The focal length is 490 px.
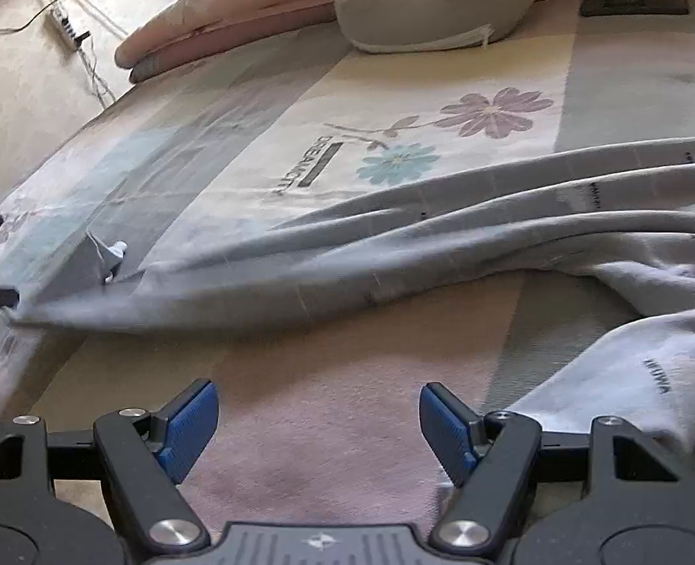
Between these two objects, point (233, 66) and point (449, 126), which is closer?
point (449, 126)

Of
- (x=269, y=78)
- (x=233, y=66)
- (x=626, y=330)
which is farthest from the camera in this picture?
(x=233, y=66)

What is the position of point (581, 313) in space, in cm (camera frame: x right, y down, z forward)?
(12.3, 1.6, 23.6)

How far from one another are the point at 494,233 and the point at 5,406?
438 millimetres

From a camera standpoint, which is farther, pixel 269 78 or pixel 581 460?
pixel 269 78

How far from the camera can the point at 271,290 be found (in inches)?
12.11

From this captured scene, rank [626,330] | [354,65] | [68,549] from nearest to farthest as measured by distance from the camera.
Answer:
[68,549] → [626,330] → [354,65]

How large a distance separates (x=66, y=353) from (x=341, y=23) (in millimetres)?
582

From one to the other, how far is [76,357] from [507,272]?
0.349 metres

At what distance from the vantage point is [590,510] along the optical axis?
6.0 centimetres

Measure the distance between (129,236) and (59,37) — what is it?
1.617m

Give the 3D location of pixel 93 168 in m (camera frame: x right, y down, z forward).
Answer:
(-0.453, -0.204, 0.777)

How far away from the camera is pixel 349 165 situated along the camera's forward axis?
1.434 feet

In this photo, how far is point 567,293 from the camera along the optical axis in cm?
24.8

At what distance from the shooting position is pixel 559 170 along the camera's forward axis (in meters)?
0.306

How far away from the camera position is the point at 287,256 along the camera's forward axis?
0.335 m

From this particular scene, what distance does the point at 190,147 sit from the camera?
63.3cm

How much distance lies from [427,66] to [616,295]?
0.422 meters

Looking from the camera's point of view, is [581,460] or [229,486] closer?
[581,460]

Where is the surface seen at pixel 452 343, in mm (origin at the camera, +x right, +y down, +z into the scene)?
(56, 32, 255)

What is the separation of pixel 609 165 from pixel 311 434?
0.255 meters

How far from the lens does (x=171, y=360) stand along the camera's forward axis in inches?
12.88

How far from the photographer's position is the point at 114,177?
67.9 centimetres
